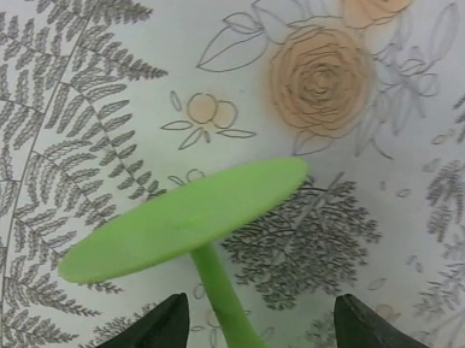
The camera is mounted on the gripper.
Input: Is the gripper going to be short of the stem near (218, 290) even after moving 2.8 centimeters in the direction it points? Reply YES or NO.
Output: NO.
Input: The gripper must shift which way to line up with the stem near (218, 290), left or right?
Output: Left.
